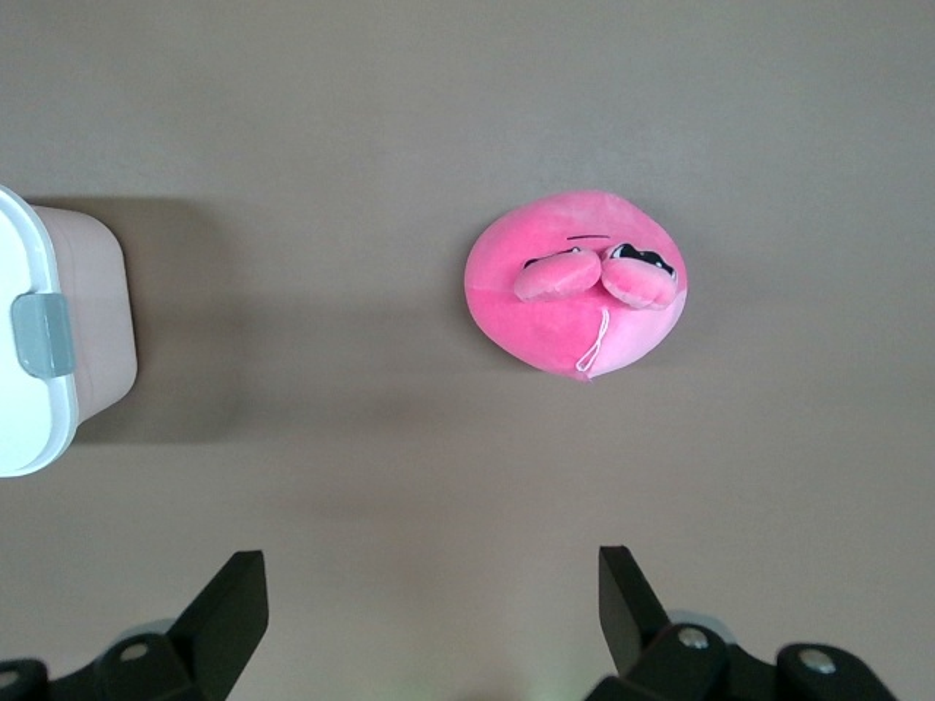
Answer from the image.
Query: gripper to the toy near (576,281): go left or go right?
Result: right
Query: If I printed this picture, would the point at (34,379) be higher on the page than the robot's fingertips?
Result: yes
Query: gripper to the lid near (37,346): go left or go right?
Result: left
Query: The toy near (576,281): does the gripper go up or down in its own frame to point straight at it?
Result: up
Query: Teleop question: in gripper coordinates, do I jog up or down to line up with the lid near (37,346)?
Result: up
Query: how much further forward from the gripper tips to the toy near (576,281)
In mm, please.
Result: about 226mm
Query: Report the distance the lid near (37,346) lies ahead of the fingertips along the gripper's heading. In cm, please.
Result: about 26.4cm
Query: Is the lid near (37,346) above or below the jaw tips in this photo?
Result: above
